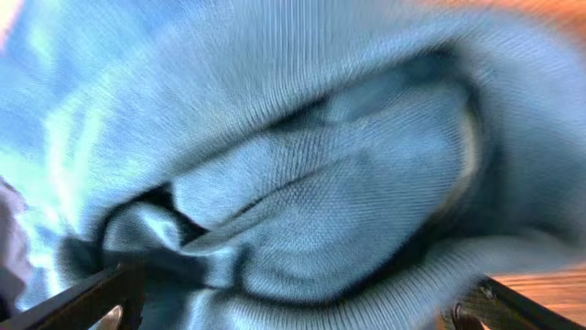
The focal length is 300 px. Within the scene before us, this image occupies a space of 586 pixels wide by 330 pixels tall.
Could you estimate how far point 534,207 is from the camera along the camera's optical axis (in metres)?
0.10

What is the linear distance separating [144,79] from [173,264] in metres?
0.07

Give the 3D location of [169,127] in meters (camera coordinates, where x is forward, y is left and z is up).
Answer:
(0.104, 0.043, 0.013)

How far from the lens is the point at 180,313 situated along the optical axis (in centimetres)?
11.0

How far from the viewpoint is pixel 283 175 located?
9.8cm

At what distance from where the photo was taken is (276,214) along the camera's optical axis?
3.92 inches

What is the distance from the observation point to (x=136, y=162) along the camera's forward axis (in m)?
0.11

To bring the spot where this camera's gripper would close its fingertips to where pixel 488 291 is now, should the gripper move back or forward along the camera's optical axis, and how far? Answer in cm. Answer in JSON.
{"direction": "back", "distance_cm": 2.5}

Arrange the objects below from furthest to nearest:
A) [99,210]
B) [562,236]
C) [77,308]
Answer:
[99,210], [562,236], [77,308]

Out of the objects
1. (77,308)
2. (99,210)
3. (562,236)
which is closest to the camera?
(77,308)

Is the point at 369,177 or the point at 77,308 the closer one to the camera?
the point at 77,308

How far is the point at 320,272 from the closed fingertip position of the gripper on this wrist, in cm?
1.1

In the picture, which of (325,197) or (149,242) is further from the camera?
(149,242)

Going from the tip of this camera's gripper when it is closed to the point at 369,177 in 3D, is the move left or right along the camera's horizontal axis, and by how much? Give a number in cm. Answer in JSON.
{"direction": "right", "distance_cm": 2.6}

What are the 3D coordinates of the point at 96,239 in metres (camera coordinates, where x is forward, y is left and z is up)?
(0.124, 0.083, -0.031)

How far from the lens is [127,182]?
0.361ft

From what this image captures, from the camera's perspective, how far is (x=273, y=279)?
0.340 feet

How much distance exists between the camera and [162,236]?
115mm

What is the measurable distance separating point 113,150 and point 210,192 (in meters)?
0.04

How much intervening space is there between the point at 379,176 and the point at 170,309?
9.1 cm

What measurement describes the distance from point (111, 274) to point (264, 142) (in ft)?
0.19

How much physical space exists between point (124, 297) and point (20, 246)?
233 mm

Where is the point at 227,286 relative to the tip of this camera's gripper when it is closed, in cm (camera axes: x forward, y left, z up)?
(1.5, 2.4, -1.1)

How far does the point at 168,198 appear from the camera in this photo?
11.4 cm

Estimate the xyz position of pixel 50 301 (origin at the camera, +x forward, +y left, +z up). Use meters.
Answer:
(0.064, 0.053, -0.029)

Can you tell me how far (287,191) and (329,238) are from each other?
0.82 inches
